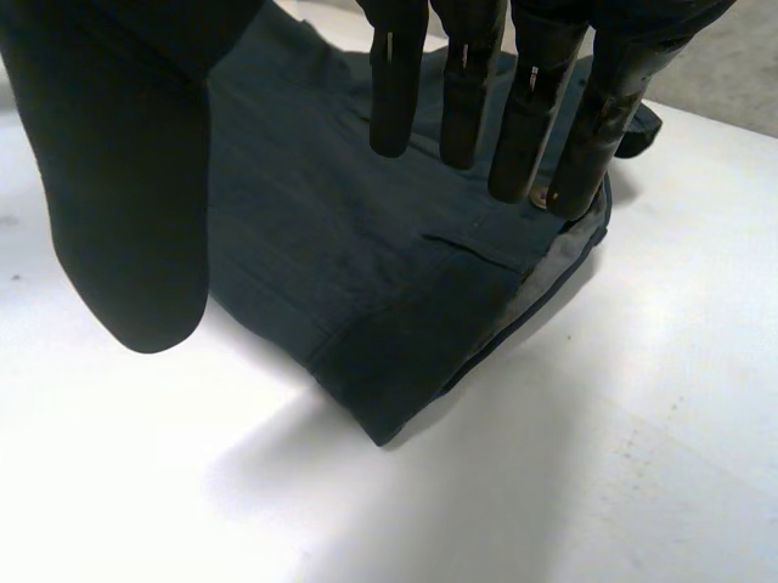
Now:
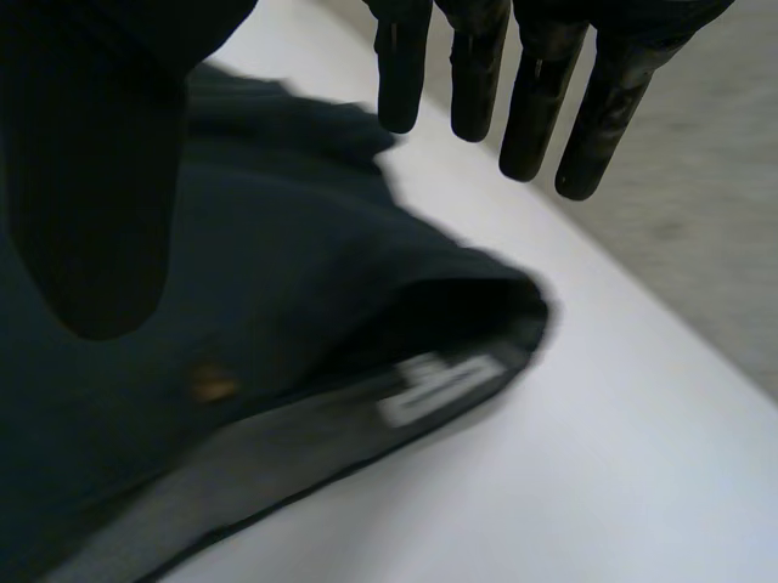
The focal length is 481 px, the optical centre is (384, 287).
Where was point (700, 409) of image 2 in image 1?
out of view
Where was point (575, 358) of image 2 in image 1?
[759, 220]
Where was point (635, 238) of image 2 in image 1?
[746, 90]
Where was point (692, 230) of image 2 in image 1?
out of view
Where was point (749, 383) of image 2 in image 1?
out of view
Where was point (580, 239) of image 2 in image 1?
[682, 116]
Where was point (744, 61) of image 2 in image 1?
out of view
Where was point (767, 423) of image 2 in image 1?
out of view
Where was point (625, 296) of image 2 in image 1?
[763, 152]
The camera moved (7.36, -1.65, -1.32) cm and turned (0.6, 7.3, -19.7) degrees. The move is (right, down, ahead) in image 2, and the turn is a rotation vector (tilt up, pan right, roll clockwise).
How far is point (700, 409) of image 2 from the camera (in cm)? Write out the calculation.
Same point in image 1: out of view, so can't triangulate
Depth by eye ≈ 44.7 cm
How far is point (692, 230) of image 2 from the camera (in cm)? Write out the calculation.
Same point in image 1: out of view, so can't triangulate
Depth by eye ≈ 56.9 cm
